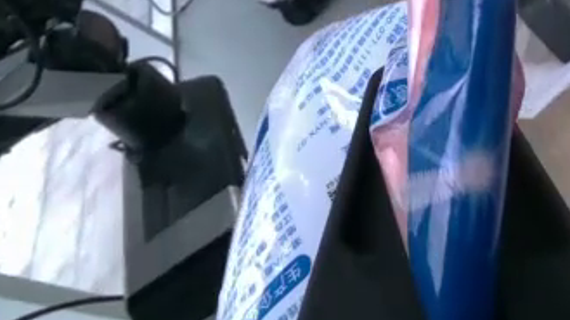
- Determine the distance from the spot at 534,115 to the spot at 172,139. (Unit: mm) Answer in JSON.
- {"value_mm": 414}
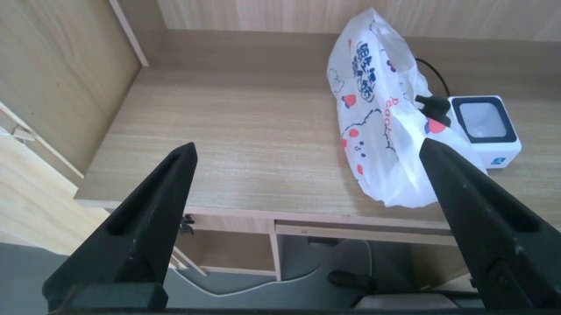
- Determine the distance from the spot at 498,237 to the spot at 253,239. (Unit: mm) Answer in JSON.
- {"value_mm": 856}
